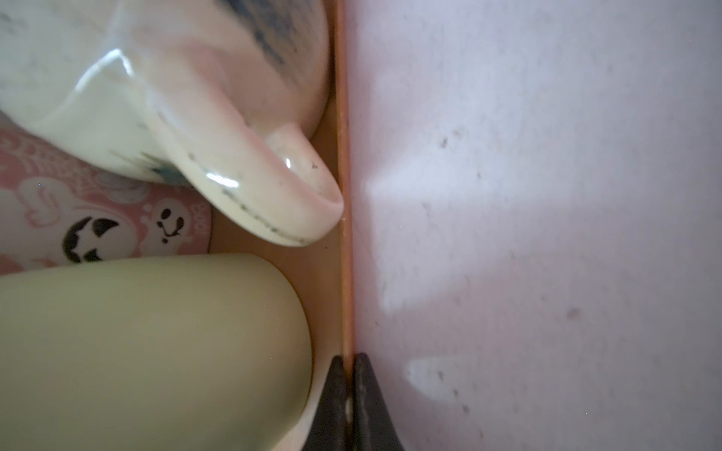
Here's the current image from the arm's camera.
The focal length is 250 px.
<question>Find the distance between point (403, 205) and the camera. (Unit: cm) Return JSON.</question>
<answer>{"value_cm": 9.1}</answer>
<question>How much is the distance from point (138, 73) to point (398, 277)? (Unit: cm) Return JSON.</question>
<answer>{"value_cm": 8.6}</answer>
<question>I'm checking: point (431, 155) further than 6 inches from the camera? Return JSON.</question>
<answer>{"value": false}</answer>
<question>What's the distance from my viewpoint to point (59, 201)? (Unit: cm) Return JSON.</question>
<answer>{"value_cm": 7.5}</answer>
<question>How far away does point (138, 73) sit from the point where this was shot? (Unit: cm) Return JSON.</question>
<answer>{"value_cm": 4.9}</answer>
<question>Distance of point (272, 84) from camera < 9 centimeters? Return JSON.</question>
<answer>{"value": true}</answer>
